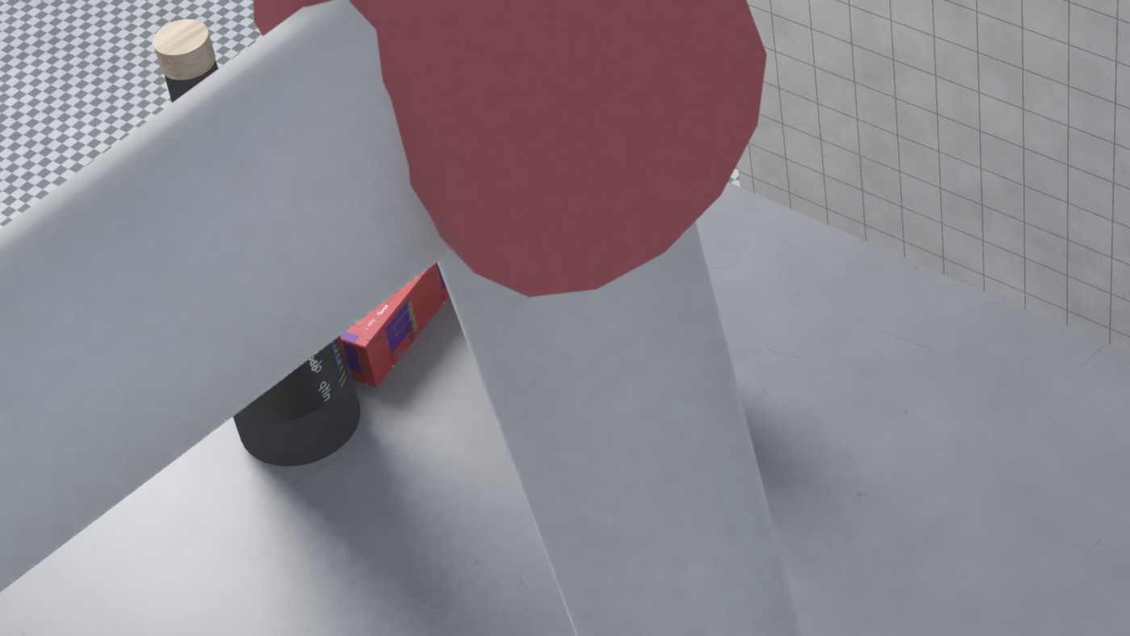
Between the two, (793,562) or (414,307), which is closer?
(793,562)

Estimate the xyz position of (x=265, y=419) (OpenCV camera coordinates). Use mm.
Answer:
(-177, 60, 1479)

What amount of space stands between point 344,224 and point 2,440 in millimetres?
100

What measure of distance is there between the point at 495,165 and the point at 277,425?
87.9 cm

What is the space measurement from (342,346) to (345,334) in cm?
3.5

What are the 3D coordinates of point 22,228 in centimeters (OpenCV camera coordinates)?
(-13.9, -2.3, 63.8)

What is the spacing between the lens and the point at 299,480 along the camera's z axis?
149.8 cm

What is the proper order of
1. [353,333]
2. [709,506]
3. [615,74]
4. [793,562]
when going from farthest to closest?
[353,333] > [793,562] > [709,506] > [615,74]

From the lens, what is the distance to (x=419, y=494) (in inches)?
58.15

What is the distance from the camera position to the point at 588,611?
821 mm

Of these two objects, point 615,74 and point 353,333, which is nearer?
point 615,74

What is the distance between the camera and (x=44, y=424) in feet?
2.03

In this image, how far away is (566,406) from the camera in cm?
73.1

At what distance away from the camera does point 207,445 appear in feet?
5.02

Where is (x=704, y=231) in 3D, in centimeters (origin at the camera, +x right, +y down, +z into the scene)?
(8.9, -5.6, 160.4)

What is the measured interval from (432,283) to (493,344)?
849 millimetres

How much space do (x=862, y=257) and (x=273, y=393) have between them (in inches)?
15.01

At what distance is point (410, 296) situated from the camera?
154.9 centimetres

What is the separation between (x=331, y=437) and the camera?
150.2 centimetres

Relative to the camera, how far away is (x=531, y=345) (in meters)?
0.71

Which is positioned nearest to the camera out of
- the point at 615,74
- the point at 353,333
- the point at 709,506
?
the point at 615,74

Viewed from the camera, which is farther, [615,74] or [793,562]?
[793,562]

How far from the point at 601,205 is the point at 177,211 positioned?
0.360 feet
